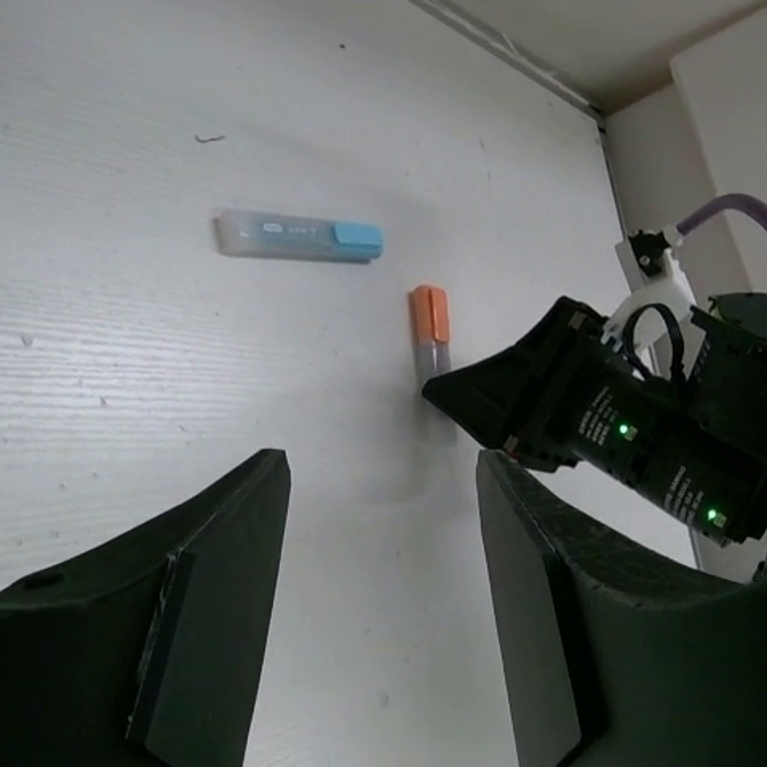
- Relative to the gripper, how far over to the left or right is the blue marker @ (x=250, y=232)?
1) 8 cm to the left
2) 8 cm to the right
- 1) 8 cm to the left
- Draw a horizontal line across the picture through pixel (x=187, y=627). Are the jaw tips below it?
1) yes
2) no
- 2) no
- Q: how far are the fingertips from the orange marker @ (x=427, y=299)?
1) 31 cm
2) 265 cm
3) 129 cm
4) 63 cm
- 1) 31 cm
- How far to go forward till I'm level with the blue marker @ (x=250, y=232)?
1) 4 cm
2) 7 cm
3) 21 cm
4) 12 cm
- 3) 21 cm
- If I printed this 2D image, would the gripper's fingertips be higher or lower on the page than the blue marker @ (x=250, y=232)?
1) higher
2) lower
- 2) lower
